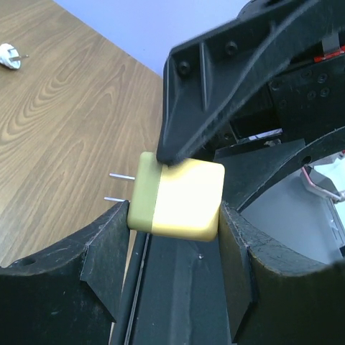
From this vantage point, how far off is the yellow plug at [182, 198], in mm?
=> approximately 138 mm
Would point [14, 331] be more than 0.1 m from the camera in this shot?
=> no
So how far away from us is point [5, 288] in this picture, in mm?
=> approximately 46 mm
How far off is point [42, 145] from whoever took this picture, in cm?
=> approximately 35.8 cm
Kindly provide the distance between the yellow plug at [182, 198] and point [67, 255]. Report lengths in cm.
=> approximately 6.8 cm
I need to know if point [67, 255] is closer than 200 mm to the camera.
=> yes
